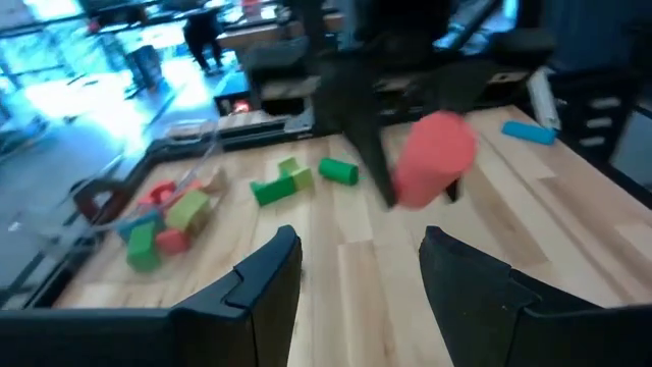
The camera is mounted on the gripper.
Considering only the image, should the green bar block at x=270, y=192 be slid left or right to align with the gripper?
a: left
b: right
b
Do the gripper's fingertips sit more than 0.7 m away from the green cylinder, measured in a straight line?
a: No
b: Yes
a
